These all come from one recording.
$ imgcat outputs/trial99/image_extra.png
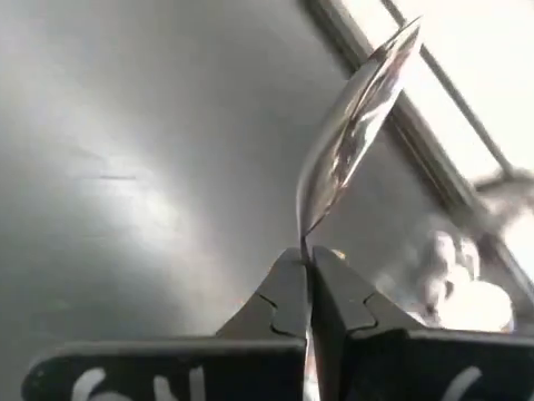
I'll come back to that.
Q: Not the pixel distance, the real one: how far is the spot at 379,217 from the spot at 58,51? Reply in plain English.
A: I get 31 centimetres.
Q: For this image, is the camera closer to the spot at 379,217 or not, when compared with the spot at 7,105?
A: no
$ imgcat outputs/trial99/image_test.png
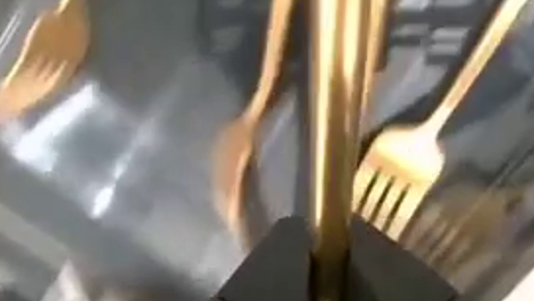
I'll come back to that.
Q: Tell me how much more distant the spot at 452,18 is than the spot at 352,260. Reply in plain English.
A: The spot at 452,18 sits 11 centimetres further back.
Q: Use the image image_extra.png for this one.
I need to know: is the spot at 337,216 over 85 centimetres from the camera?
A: no
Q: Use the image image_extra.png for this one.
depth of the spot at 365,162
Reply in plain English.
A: Estimated at 37 centimetres.
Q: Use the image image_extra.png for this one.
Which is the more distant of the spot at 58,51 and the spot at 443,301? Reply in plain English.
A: I'd go with the spot at 443,301.
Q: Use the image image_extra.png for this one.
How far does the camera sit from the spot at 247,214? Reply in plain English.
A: About 30 centimetres from the camera.
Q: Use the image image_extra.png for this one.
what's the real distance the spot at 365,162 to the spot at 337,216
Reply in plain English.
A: They're about 7 centimetres apart.
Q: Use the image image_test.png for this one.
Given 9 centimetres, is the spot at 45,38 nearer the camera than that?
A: no
